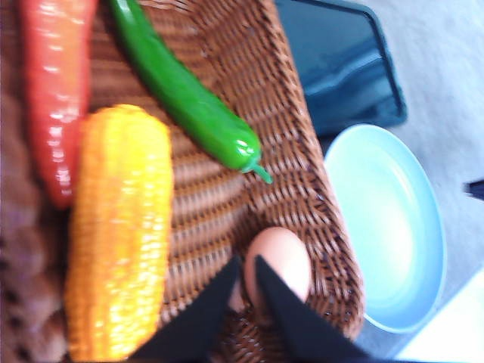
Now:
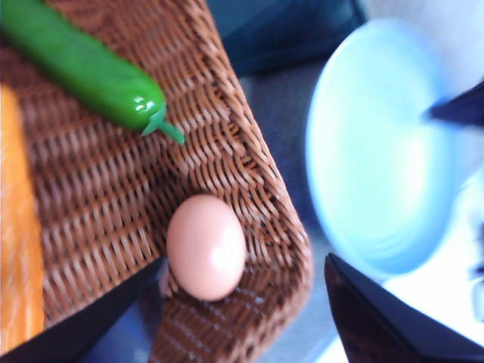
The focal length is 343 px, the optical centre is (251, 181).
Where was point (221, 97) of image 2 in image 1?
[304, 151]
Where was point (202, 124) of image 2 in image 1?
[283, 170]
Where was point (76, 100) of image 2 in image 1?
[191, 140]
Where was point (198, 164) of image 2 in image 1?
[274, 203]
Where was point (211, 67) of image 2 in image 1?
[299, 128]
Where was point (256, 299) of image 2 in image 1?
hidden
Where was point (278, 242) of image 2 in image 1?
[338, 277]
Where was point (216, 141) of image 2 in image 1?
[294, 185]
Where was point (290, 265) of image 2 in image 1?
[347, 298]
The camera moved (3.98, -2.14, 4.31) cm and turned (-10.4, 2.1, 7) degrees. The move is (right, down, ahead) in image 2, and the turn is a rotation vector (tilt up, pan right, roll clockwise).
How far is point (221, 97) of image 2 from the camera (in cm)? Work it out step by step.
In image 1: (304, 151)
Lens distortion: small
Corrected for the turn = (304, 151) rotated by (10.4, -2.1, -7) degrees = (285, 81)
Shift in x = 285 - 221 = 64 px
Pixels from centre = 285 - 251 = 34 px
Depth = (focal length · move right - pixels from centre · move ahead) / shift = (343 · 3.98 - 34 · 4.31) / 64 = (1365.14 - 146.54) / 64 = 1218.6 / 64 = 19.0 cm
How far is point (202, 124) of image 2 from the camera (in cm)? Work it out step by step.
In image 1: (283, 170)
Lens distortion: small
Corrected for the turn = (283, 170) rotated by (10.4, -2.1, -7) degrees = (265, 104)
Shift in x = 265 - 202 = 63 px
Pixels from centre = 265 - 251 = 14 px
Depth = (focal length · move right - pixels from centre · move ahead) / shift = (343 · 3.98 - 14 · 4.31) / 63 = (1365.14 - 60.34) / 63 = 1304.8 / 63 = 20.7 cm
